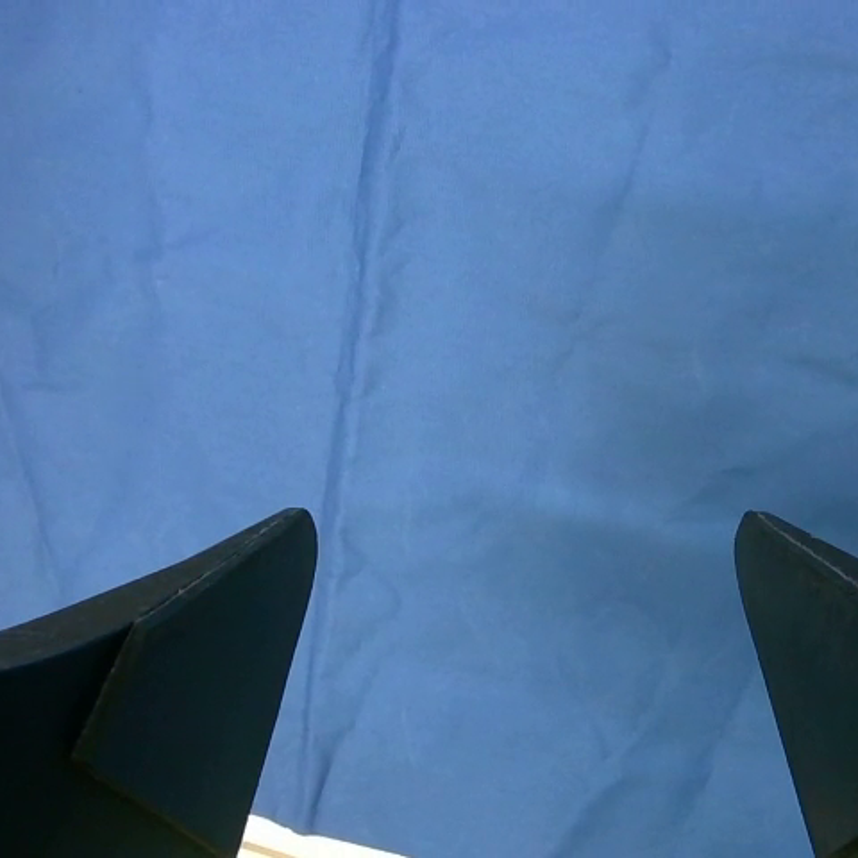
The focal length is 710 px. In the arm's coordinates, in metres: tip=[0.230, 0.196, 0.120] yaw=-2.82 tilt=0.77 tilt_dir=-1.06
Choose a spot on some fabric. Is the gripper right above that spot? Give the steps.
Fabric: at (531, 290)
Spot straight below the gripper: (572, 440)
Offset right in the image ~ -0.016 m
Offset up in the image ~ 0.056 m
Image right, in the arm's axes = (cos(yaw), sin(yaw)) = (cos(-2.82), sin(-2.82)) = (-0.949, -0.316)
Image up, in the arm's axes = (-sin(yaw), cos(yaw)) = (0.316, -0.949)
Move = offset right * image right + offset up * image up = -0.016 * (-0.949, -0.316) + 0.056 * (0.316, -0.949) = (0.033, -0.048) m
Target = tip + move = (0.230, 0.196) + (0.033, -0.048) = (0.263, 0.148) m
Distance to move = sqrt(0.033**2 + (-0.048)**2) = 0.058 m
Lined up (within 0.02 m)? 0.058 >= 0.02, so no
